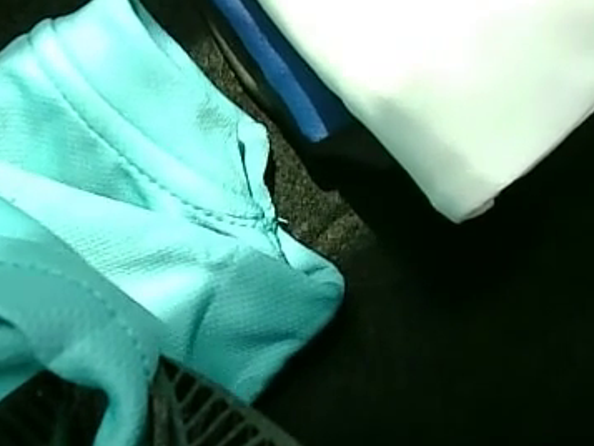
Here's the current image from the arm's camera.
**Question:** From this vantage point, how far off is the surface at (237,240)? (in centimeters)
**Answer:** About 19 cm

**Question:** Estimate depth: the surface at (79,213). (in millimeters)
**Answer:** About 182 mm

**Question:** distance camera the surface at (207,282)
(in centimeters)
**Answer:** About 19 cm

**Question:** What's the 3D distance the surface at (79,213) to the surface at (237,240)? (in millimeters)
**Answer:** About 41 mm

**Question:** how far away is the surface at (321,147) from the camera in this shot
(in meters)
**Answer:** About 0.21 m

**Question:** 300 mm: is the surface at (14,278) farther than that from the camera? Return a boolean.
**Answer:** False

